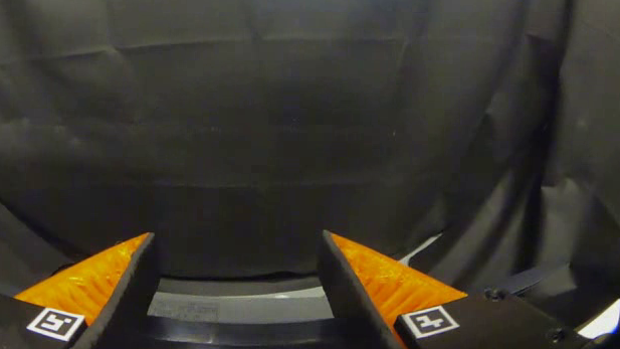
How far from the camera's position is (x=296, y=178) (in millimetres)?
791

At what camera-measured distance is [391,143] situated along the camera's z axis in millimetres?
769

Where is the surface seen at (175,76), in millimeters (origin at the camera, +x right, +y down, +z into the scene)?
(-270, -222, 596)

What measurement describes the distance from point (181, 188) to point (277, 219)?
0.269m

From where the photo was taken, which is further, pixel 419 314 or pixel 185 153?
pixel 185 153

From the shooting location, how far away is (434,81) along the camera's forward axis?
0.675 m

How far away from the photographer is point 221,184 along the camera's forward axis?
0.774m

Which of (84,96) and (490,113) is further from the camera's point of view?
(490,113)

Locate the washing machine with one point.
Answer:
(235, 333)

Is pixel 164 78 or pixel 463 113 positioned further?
pixel 463 113

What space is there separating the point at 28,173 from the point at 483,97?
1199 mm

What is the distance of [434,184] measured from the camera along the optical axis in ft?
2.935

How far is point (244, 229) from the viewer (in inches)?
34.65

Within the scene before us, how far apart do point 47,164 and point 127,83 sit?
0.347m

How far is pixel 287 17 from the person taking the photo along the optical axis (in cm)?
54.8

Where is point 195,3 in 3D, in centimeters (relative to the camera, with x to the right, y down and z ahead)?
(-20.6, -36.3, 50.7)

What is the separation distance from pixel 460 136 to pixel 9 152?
117.1 centimetres

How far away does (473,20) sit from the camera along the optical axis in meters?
0.590
